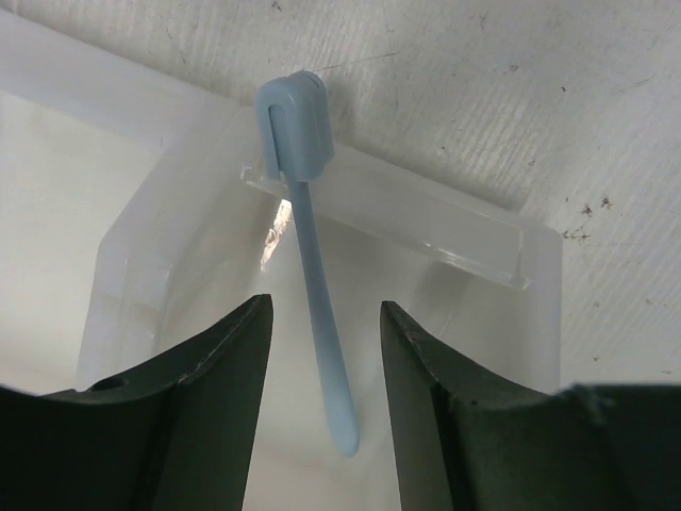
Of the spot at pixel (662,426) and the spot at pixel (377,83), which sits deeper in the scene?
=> The spot at pixel (377,83)
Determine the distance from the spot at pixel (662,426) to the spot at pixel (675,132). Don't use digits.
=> Seventeen centimetres
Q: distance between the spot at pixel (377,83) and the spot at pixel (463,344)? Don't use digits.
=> Twelve centimetres
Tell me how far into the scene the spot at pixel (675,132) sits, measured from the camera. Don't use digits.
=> Fifteen centimetres
